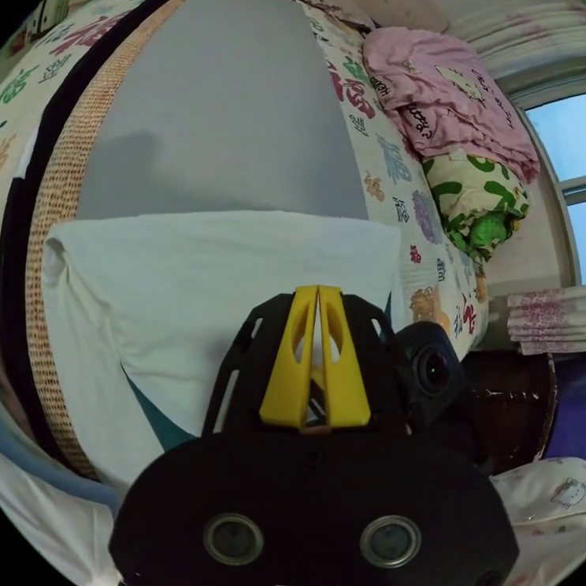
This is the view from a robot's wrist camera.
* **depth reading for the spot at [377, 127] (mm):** 457
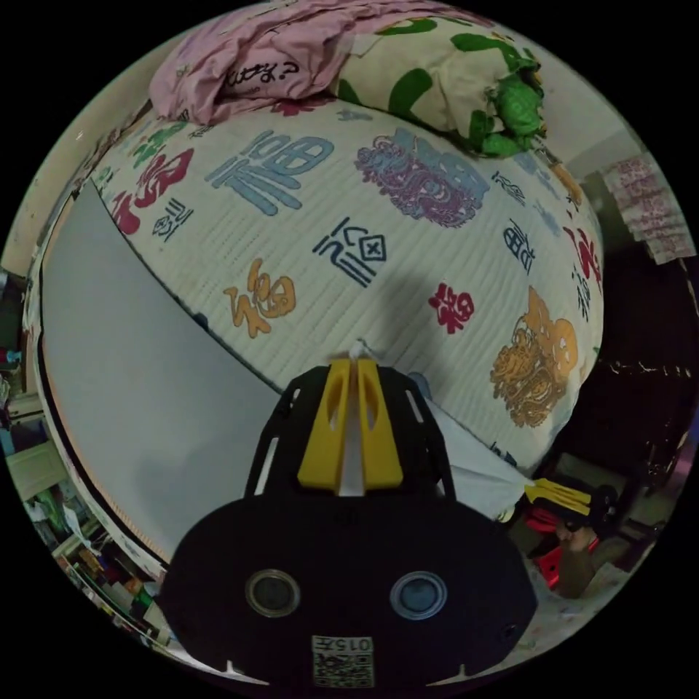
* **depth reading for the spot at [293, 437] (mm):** 74
